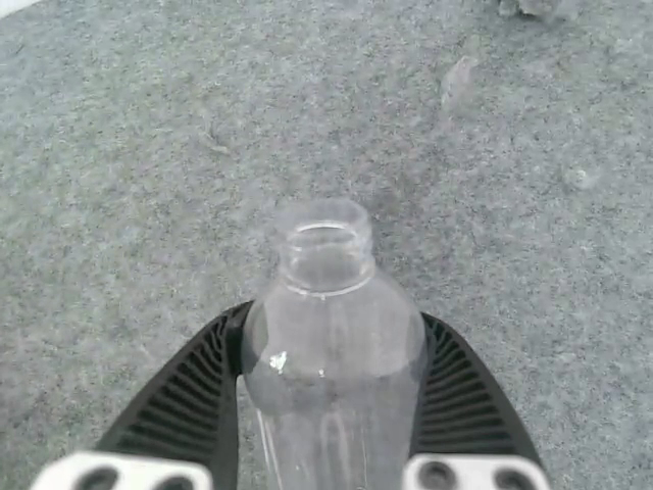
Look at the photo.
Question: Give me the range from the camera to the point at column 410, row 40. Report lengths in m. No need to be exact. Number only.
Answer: 0.35

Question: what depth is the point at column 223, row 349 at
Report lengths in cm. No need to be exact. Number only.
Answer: 11

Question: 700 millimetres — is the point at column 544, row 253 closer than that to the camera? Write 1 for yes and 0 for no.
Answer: 1

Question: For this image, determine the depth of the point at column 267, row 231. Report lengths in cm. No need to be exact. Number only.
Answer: 29

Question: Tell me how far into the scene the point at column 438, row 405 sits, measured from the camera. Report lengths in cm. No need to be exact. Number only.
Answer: 10

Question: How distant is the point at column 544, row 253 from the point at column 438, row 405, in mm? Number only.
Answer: 209

